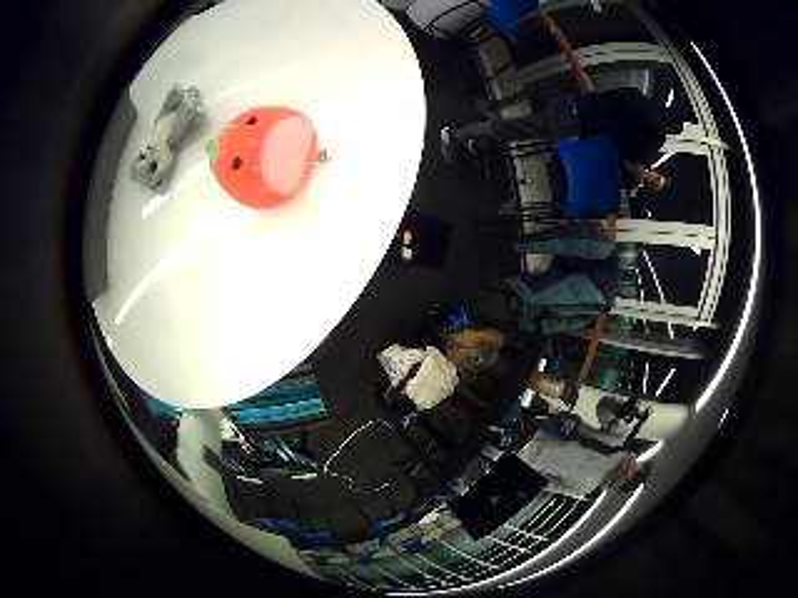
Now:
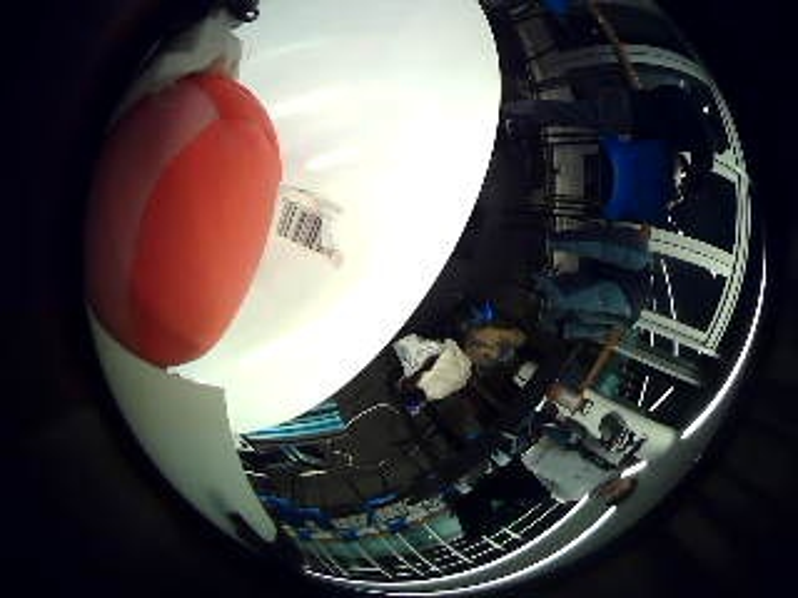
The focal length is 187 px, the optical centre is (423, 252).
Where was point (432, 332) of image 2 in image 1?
[414, 341]
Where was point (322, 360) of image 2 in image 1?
[300, 320]
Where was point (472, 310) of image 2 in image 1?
[449, 316]
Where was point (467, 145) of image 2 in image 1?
[395, 169]
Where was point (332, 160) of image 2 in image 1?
[307, 186]
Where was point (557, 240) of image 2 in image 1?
[521, 243]
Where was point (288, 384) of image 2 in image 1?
[274, 343]
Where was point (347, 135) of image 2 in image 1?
[315, 171]
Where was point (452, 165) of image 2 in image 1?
[384, 184]
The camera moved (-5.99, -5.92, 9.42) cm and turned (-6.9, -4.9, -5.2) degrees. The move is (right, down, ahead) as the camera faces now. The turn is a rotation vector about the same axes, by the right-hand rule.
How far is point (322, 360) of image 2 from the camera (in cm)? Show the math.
In image 1: (300, 320)
Lens distortion: too large to triangulate
Depth ≈ 16.7 cm
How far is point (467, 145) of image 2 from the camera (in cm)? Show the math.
In image 1: (395, 169)
Lens distortion: too large to triangulate
Depth ≈ 20.1 cm
